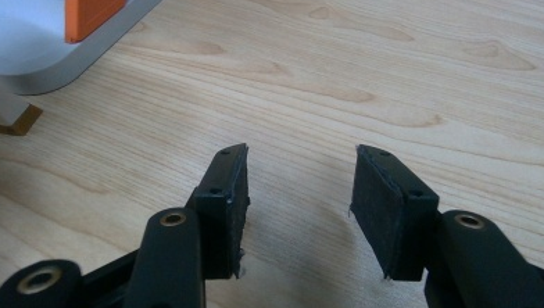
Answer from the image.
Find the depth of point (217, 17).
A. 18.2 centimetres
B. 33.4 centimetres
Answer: A
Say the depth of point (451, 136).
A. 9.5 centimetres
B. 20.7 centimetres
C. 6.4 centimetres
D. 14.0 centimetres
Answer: D
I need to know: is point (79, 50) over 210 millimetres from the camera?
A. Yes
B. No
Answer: B
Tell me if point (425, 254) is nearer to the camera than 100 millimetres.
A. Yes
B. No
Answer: A
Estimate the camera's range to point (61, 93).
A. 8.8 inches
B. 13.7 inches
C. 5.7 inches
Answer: C
